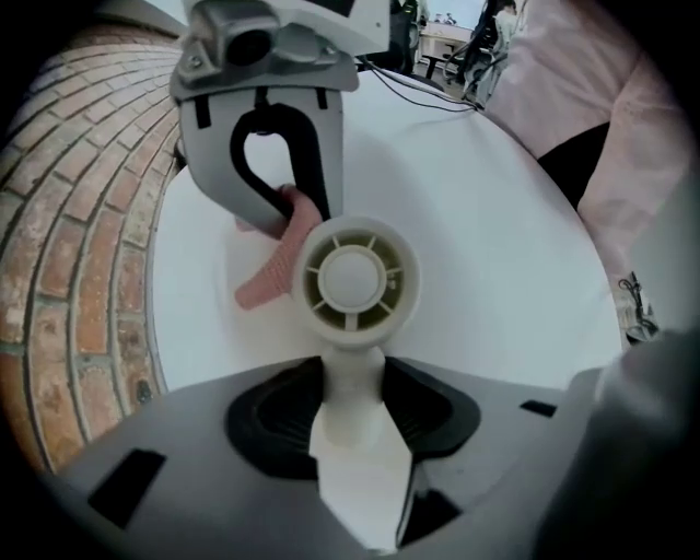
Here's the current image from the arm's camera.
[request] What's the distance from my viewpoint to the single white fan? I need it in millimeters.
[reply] 85
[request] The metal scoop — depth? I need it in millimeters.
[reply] Metal scoop not visible
